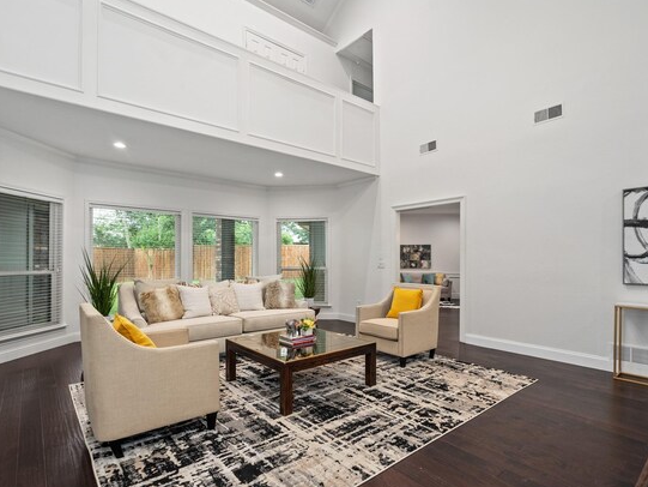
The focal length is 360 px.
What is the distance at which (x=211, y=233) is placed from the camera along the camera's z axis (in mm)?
6673

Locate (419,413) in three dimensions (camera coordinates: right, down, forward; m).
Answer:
(0.78, 1.38, 2.93)

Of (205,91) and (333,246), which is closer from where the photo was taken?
(205,91)

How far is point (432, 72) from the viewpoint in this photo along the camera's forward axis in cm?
588

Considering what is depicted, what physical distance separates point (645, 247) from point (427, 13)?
4760 mm

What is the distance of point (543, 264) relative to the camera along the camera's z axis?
181 inches

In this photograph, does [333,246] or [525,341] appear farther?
[333,246]

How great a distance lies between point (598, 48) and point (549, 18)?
0.79 m

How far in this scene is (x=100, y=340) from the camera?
7.09 ft

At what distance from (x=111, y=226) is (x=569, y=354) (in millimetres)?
6571

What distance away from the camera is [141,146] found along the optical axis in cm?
466

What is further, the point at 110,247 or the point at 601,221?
the point at 110,247

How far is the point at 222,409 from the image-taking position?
2965 millimetres

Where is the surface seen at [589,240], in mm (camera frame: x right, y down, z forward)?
(3067, -35, 4213)

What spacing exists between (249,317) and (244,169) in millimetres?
2557

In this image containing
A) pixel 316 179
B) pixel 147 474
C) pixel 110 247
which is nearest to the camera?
pixel 147 474

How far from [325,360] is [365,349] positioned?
51 cm

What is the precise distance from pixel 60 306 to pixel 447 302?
28.6ft

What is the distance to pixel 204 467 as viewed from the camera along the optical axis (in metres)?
2.15

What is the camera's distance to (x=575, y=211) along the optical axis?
433cm

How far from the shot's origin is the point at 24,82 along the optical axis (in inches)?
123

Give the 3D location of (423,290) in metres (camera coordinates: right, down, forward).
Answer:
(1.27, 0.61, 4.63)

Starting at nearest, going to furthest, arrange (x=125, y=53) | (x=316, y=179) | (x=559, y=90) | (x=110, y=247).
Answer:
(x=125, y=53)
(x=559, y=90)
(x=110, y=247)
(x=316, y=179)
